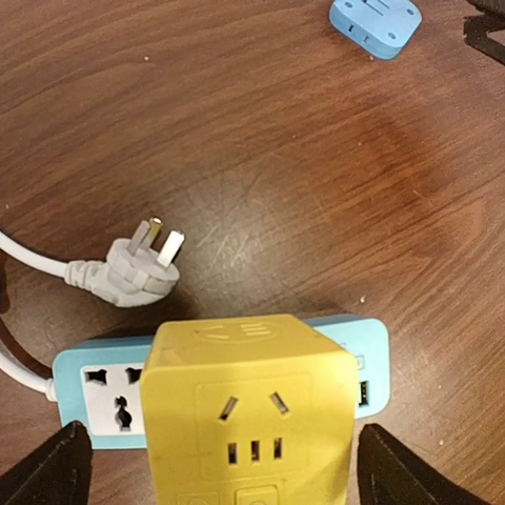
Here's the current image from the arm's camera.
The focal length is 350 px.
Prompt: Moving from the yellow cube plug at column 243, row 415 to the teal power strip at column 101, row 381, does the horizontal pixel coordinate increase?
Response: no

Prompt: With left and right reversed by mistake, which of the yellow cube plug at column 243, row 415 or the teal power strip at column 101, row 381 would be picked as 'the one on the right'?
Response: the teal power strip

